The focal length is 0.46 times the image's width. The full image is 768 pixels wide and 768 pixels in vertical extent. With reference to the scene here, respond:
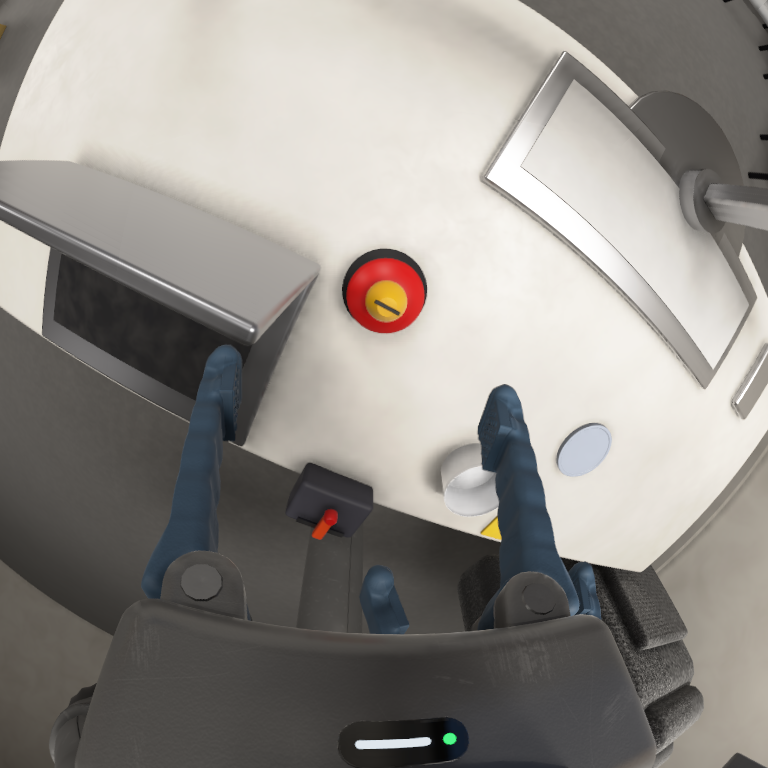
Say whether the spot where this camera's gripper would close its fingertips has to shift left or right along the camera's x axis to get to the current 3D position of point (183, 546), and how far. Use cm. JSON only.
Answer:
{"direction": "left", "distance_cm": 3.8}

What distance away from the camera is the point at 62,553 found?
1964 mm

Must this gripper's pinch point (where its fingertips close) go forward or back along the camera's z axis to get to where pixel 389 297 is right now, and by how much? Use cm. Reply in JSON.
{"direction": "forward", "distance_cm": 16.3}

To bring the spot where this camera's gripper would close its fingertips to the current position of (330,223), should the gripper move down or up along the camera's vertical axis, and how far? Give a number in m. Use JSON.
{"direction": "up", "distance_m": 0.194}

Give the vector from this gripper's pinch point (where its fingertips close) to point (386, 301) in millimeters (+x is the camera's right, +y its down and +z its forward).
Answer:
(12, -86, 165)

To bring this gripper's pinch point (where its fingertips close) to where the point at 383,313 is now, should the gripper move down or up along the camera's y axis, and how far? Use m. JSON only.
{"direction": "up", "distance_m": 0.074}

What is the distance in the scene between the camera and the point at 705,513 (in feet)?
4.915

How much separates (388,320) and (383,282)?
40 millimetres

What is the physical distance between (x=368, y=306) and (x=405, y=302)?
3.9cm

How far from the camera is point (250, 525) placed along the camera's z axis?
1.632 m

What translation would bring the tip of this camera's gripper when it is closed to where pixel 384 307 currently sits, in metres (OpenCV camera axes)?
(0.010, -0.079, 0.163)

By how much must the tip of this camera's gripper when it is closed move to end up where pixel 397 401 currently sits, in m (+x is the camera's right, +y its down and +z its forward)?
(0.028, 0.021, 0.317)

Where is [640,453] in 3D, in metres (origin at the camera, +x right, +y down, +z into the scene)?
(0.517, 0.140, 0.567)

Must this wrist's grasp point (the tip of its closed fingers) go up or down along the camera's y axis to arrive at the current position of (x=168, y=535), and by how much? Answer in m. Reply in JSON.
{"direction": "down", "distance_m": 0.032}

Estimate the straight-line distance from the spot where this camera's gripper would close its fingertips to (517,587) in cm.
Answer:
12.2

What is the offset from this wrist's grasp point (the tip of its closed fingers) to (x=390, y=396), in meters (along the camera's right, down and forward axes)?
(0.018, 0.013, 0.313)

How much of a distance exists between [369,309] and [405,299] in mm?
39

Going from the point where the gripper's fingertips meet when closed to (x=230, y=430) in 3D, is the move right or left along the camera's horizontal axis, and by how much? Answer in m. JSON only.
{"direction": "left", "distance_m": 0.055}

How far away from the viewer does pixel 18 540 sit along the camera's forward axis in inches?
78.70

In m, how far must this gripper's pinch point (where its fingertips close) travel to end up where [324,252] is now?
0.282
